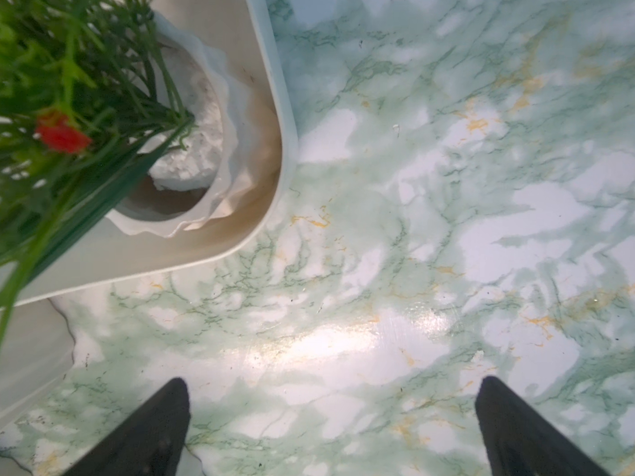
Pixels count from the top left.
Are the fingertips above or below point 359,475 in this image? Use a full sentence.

The fingertips appear above point 359,475 in the image.

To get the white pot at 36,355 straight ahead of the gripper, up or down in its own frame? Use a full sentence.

For pointing at the white pot at 36,355, the required vertical shift in the gripper frame is down.

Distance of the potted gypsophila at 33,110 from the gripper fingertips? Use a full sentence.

The straight-line distance between the gripper tips and the potted gypsophila at 33,110 is 105 mm.

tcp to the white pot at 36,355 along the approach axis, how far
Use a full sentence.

The forward distance from the fingertips along the gripper's axis to the white pot at 36,355 is 86 mm.

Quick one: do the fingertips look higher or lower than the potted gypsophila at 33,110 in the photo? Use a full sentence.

The fingertips are lower in the photo.

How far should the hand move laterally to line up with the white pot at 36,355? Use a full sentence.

The TCP must translate sideways to align with the white pot at 36,355, by 206 mm left.

